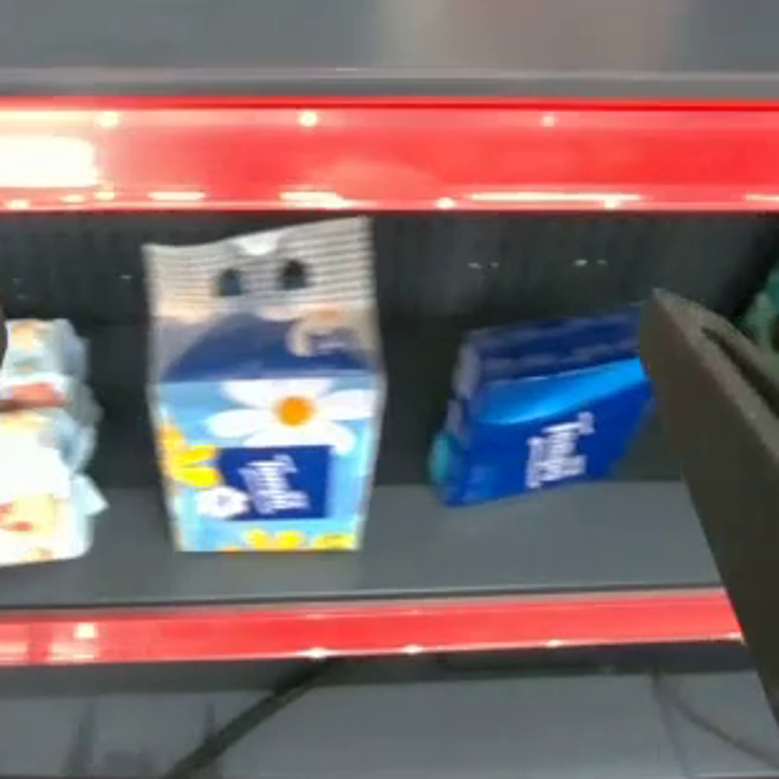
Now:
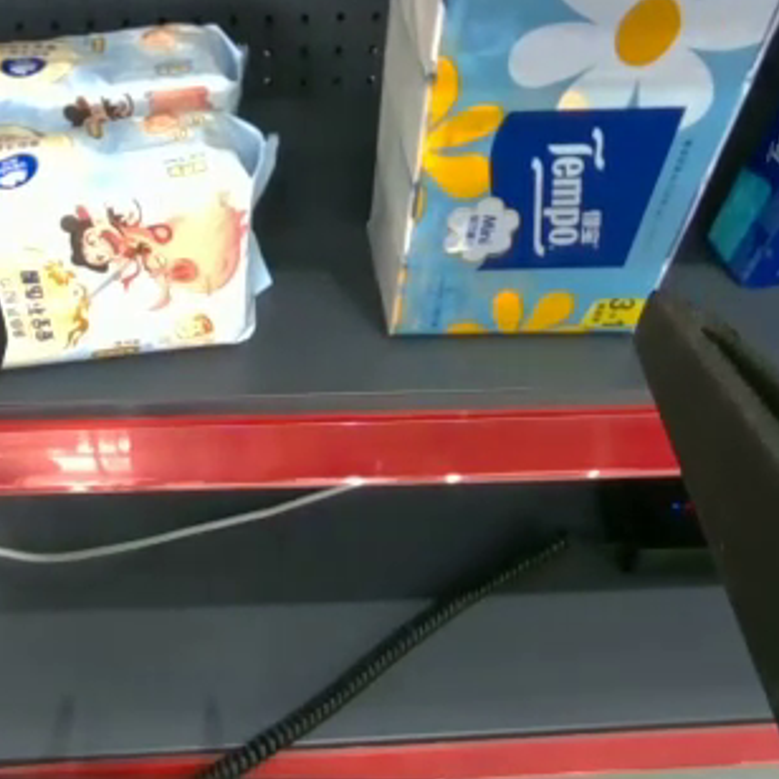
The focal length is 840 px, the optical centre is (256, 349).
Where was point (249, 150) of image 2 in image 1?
[65, 446]
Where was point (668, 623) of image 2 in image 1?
[476, 707]
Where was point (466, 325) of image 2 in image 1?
[231, 547]
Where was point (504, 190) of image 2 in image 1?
[229, 483]
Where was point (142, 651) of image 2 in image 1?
[53, 728]
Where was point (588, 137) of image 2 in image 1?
[274, 458]
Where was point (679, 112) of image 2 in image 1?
[330, 447]
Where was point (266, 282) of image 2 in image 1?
[100, 505]
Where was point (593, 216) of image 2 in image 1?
[298, 493]
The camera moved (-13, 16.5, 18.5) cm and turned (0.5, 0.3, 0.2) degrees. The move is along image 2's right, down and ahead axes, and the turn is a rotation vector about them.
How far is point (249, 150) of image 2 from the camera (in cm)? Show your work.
In image 1: (65, 446)
Lens distortion: small
With the camera's turn undone = (65, 446) rotated by (-0.5, -0.3, -0.2) degrees = (61, 454)
Parallax in y = 454 - 150 = 304 px
Pixels from centre = 454 - 349 = 105 px
Depth = (focal length * move down - pixels from centre * move ahead) / parallax = (840 * 16.5 - 105 * 18.5) / 304 = (13860 - 1942.5) / 304 = 11917.5 / 304 = 39.2 cm
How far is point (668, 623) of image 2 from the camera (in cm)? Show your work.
In image 1: (476, 707)
Lens distortion: small
With the camera's turn undone = (476, 707) rotated by (-0.5, -0.3, -0.2) degrees = (473, 714)
Parallax in x = 473 - 668 = -195 px
Pixels from centre = 473 - 256 = 217 px
Depth = (focal length * move right - pixels from centre * move ahead) / parallax = (840 * (-13) - 217 * 18.5) / (-195) = (-10920 - 4014.5) / (-195) = -14934.5 / (-195) = 76.6 cm
